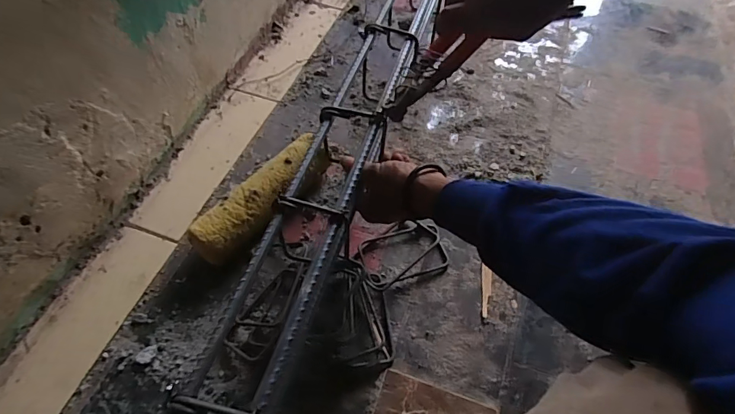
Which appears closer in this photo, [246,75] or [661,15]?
[246,75]

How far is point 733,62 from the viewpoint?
89.4 cm

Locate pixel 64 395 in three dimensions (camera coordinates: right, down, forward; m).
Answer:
(-0.343, 0.214, 0.499)

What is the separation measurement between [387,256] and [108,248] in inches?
15.13

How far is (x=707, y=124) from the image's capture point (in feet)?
2.595

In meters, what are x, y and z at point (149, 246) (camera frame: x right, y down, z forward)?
(-0.300, 0.054, 0.605)

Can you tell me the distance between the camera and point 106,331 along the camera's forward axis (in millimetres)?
541

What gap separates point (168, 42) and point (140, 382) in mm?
448

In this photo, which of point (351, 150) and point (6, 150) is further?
point (351, 150)

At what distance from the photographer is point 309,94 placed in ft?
2.604

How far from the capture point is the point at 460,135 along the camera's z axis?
74.4cm

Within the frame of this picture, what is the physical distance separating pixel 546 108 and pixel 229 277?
0.611m

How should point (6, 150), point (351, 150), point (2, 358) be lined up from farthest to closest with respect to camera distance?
point (351, 150) → point (2, 358) → point (6, 150)

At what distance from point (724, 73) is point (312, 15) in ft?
2.769

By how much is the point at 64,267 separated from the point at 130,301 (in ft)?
0.333

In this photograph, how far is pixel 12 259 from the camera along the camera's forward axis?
1.601ft

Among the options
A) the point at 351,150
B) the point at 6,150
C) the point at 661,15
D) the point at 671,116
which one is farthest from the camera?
the point at 661,15

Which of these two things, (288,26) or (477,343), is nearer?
(477,343)

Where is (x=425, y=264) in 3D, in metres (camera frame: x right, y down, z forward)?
(0.079, 0.079, 0.599)

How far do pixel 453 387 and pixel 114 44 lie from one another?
1.892 feet

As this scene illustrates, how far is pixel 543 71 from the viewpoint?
2.791 ft

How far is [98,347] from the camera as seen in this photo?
529 mm

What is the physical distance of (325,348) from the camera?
1.714 ft
